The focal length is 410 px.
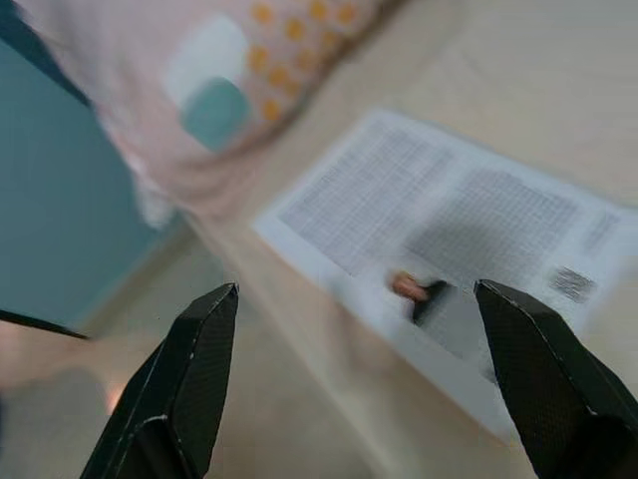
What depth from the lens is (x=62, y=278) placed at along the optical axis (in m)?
0.837

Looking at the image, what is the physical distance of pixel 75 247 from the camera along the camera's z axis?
814mm

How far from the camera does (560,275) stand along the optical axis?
0.658 ft

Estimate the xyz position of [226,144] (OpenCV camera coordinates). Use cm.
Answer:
(-6.8, -6.8, 30.6)

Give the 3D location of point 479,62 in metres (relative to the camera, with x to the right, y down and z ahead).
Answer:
(0.116, -0.123, 0.291)

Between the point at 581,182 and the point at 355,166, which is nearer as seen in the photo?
the point at 581,182

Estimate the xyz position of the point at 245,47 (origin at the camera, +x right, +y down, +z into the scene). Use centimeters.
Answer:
(-4.9, -12.8, 27.9)

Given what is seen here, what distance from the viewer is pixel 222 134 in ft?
0.984

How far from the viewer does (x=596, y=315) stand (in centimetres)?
18.6

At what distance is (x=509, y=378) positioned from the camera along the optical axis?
9.1 cm

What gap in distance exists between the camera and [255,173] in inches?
13.29

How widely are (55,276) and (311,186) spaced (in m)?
0.755

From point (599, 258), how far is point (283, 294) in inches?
6.84

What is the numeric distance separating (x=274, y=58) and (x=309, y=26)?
0.110ft

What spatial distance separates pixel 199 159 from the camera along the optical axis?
30.4 centimetres

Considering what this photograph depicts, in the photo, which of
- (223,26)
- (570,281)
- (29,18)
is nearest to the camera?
(570,281)

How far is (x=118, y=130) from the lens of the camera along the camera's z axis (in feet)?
1.027

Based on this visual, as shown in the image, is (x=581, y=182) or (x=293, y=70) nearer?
(x=581, y=182)

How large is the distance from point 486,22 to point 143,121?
265mm

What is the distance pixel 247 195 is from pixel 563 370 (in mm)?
286

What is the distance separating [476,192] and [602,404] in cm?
19.2

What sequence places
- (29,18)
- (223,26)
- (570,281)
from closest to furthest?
(570,281) < (223,26) < (29,18)
